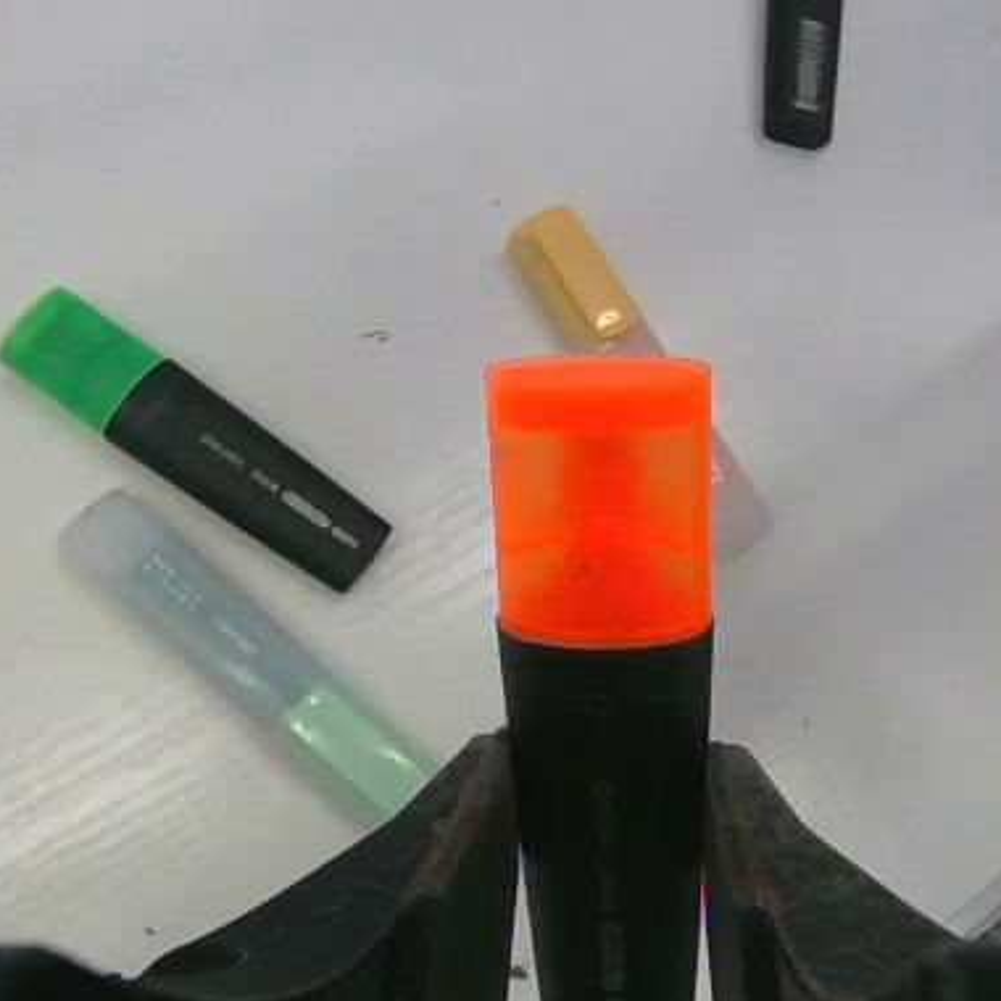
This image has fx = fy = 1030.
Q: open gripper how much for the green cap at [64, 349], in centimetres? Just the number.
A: 3.1
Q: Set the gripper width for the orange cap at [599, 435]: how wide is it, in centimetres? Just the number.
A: 2.5
